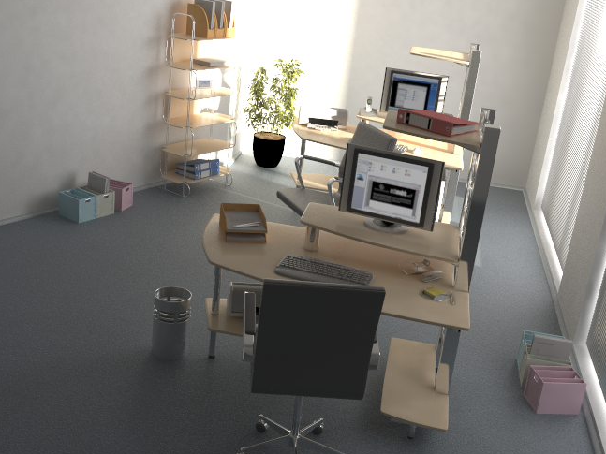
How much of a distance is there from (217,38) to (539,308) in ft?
11.2

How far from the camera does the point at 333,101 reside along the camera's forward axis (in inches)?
343

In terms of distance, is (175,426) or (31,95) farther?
(31,95)

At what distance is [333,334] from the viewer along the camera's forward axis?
3.42m

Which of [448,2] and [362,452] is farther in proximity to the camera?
[448,2]

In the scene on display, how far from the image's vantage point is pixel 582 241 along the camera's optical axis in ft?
18.2

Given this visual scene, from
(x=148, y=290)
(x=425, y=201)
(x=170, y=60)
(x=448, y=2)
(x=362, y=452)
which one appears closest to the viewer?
(x=362, y=452)

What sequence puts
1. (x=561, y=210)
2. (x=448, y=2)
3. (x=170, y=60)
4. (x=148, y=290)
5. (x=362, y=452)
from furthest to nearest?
(x=448, y=2), (x=170, y=60), (x=561, y=210), (x=148, y=290), (x=362, y=452)

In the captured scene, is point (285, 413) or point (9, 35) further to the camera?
point (9, 35)

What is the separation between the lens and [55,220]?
6.47m

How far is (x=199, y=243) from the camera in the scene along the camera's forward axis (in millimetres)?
6337

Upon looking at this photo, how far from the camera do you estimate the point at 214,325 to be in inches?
178

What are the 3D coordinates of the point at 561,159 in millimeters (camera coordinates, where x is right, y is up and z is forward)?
(2202, 575, 7204)

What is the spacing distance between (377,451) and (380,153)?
4.91 ft

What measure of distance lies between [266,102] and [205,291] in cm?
317

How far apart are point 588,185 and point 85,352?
3.42 metres

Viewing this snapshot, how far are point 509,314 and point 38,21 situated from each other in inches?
156

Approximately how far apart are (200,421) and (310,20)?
5361 millimetres

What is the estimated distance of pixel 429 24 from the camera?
8305 mm

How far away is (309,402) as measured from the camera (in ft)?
14.5

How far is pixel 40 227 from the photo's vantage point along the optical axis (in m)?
6.30

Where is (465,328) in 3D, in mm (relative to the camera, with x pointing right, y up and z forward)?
(731, -458, 3792)

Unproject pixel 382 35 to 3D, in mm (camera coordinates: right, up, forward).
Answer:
(796, 1929, 8409)
